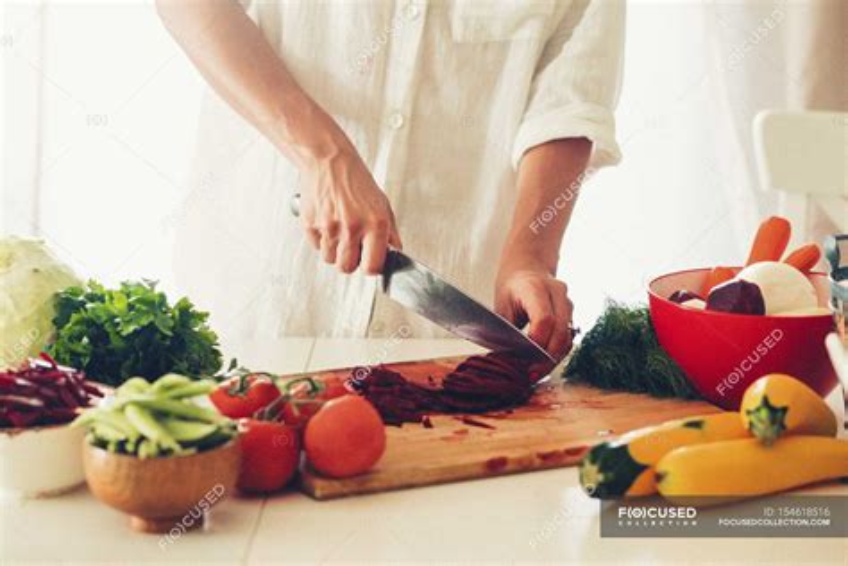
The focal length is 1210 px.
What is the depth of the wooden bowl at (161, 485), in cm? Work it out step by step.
Opposite edges: (86, 481), (238, 475)
Actual size ≈ 13.8 cm
Apparent size = √((238 − 86)² + (481 − 475)²) = 152 px
Depth = focal length × actual size ÷ apparent size = 1210 × 13.8 ÷ 152 = 109.9 cm
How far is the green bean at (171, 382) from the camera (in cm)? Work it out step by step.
Opposite edges: (151, 386), (191, 379)
Actual size ≈ 3.7 cm
Apparent size = √((191 − 151)² + (386 − 379)²) = 41 px
Depth = focal length × actual size ÷ apparent size = 1210 × 3.7 ÷ 41 = 109.2 cm
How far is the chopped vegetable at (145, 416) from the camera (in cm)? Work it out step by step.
Opposite edges: (72, 424), (219, 411)
Actual size ≈ 13.5 cm
Apparent size = √((219 − 72)² + (424 − 411)²) = 148 px
Depth = focal length × actual size ÷ apparent size = 1210 × 13.5 ÷ 148 = 110.4 cm
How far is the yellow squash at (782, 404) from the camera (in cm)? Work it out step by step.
Opposite edges: (739, 417), (835, 417)
Actual size ≈ 9.7 cm
Apparent size = 835 − 739 = 96 px
Depth = focal length × actual size ÷ apparent size = 1210 × 9.7 ÷ 96 = 122.3 cm
